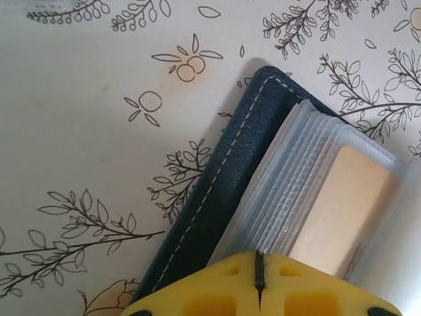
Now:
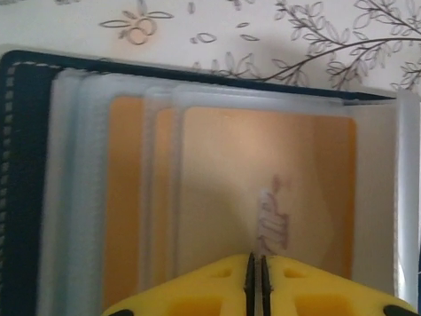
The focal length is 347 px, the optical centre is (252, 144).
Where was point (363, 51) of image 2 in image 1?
[389, 113]
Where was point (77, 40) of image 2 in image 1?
[127, 69]
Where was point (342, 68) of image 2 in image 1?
[369, 127]
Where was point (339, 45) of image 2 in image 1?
[369, 105]
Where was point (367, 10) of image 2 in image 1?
[398, 74]
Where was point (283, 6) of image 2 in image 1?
[325, 61]
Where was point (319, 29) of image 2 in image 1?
[354, 87]
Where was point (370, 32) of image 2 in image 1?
[397, 95]
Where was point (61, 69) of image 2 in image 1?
moved
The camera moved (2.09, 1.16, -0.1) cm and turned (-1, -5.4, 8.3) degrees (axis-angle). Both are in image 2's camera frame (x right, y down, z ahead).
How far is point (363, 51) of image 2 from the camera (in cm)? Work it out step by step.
Same point in image 1: (389, 113)
Lens distortion: small
Without the rotation = (389, 113) rotated by (1, 5.4, -8.3) degrees = (422, 83)
Shift in x = 422 - 363 = 59 px
Pixels from centre = 422 - 252 = 170 px
Depth = (focal length * move right - pixels from centre * move ahead) / shift = (347 * 2.09 - 170 * (-0.1)) / 59 = (725.23 - (-17)) / 59 = 742.23 / 59 = 12.6 cm
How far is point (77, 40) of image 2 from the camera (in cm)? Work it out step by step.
Same point in image 1: (127, 69)
Lens distortion: small
Without the rotation = (127, 69) rotated by (1, 5.4, -8.3) degrees = (153, 81)
Shift in x = 153 - 77 = 76 px
Pixels from centre = 153 - 252 = -99 px
Depth = (focal length * move right - pixels from centre * move ahead) / shift = (347 * 2.09 - (-99) * (-0.1)) / 76 = (725.23 - 9.9) / 76 = 715.33 / 76 = 9.4 cm
